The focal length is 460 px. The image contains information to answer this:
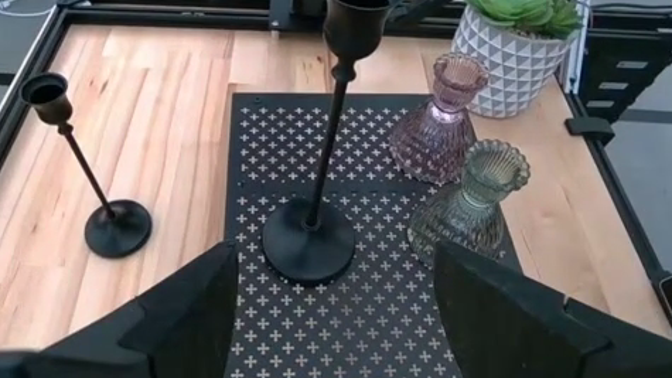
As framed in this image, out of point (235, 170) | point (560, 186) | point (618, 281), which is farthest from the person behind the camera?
point (560, 186)

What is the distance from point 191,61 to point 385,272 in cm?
45.6

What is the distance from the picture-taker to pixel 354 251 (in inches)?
13.18

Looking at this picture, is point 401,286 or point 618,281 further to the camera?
point 618,281

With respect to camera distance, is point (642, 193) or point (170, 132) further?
point (642, 193)

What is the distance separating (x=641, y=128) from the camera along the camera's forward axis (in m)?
1.93

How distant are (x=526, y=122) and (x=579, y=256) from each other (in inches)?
7.91

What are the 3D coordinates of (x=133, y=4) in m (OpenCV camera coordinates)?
(-0.314, -0.285, 0.681)

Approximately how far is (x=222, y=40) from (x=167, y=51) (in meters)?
0.08

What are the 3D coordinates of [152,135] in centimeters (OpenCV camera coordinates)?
(-22.8, -6.7, 55.0)

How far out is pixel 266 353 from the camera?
288 mm

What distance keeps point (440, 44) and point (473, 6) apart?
169 millimetres

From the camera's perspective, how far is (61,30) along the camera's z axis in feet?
2.08

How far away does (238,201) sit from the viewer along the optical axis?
350mm

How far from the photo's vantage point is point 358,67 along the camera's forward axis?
2.185 ft

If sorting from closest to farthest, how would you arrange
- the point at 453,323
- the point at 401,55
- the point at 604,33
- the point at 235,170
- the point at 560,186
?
the point at 453,323 → the point at 235,170 → the point at 560,186 → the point at 401,55 → the point at 604,33

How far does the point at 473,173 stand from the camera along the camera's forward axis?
279 mm

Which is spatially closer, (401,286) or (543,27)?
(401,286)

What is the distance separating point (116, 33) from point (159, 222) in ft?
1.14

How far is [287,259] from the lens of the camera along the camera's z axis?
0.32 metres

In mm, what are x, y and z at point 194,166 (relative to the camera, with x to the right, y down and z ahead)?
(-168, -27, 531)

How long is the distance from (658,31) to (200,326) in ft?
3.00

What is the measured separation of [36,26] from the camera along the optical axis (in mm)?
1918
